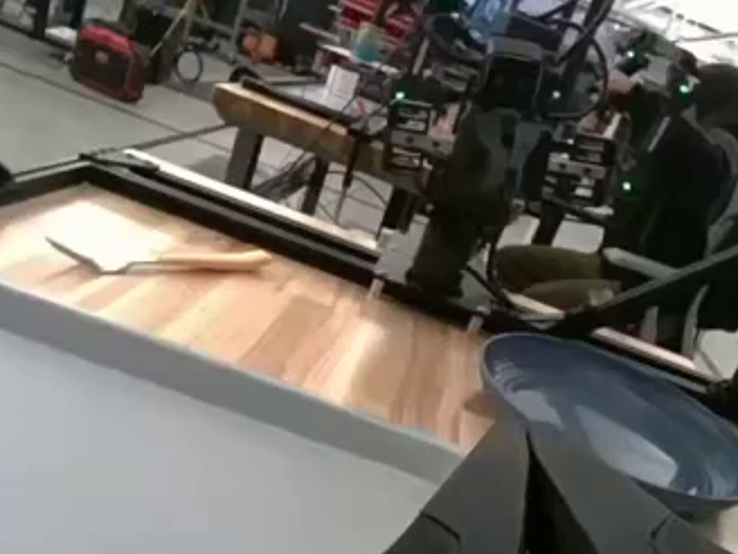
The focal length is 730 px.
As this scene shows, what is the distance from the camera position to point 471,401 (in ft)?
1.927

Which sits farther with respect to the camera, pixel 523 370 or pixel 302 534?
pixel 523 370

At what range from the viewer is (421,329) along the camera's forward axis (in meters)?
0.705

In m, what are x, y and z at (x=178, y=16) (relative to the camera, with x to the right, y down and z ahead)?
(-1.285, -1.784, 5.371)

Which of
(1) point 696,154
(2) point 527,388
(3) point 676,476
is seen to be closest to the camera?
(3) point 676,476

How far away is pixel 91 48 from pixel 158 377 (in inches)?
208.35

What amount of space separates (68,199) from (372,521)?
0.475m

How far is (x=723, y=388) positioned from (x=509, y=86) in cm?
40.9

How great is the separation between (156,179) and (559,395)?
0.490 metres

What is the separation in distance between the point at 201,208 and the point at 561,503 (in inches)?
29.08

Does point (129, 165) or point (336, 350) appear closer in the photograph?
point (336, 350)

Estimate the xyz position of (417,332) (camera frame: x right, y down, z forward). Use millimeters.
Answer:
(48, 53, 694)

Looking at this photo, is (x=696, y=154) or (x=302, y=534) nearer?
(x=302, y=534)

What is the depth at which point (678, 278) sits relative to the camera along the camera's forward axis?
2.385ft

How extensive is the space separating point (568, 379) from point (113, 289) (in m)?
0.399

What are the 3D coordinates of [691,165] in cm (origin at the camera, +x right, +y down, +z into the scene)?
(86.6, -30.0, 188.2)

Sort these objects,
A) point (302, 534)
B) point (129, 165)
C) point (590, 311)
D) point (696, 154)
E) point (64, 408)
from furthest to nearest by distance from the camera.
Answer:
point (696, 154) > point (129, 165) > point (590, 311) > point (64, 408) > point (302, 534)

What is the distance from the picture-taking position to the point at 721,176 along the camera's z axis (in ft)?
6.182

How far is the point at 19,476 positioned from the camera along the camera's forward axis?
1.142 ft

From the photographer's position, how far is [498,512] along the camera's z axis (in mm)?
72

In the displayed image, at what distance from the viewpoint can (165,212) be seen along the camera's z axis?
0.778 meters

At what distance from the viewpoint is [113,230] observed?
686 mm

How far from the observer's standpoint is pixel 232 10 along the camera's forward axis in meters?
5.317
